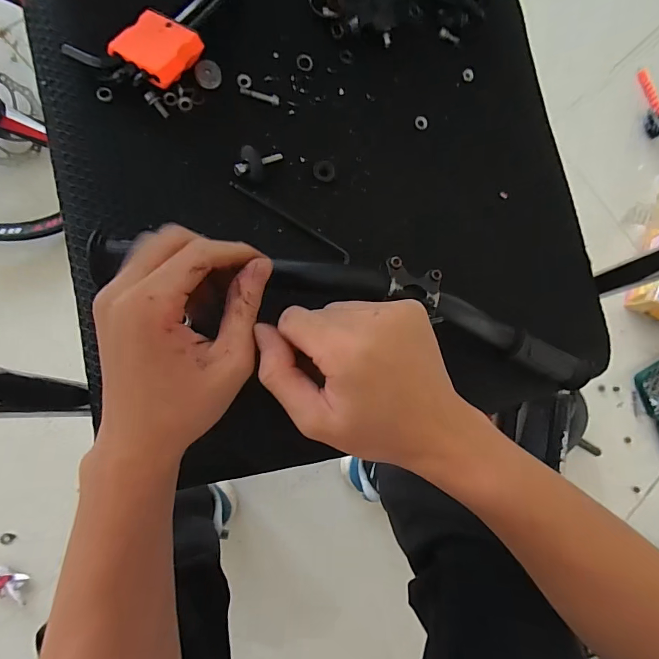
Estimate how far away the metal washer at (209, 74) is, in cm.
33.4
